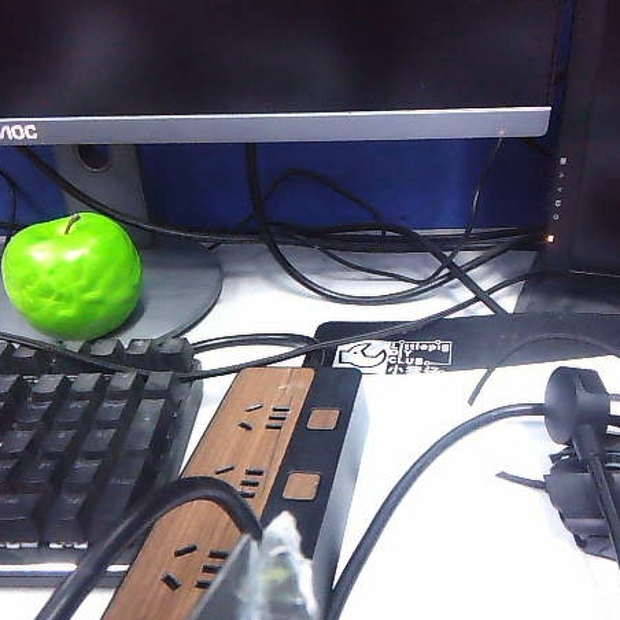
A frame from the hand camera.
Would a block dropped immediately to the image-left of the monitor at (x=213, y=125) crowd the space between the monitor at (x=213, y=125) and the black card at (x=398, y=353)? No.
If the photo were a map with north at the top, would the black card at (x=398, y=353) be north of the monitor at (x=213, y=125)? No.
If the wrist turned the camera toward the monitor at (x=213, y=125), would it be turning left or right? Left.
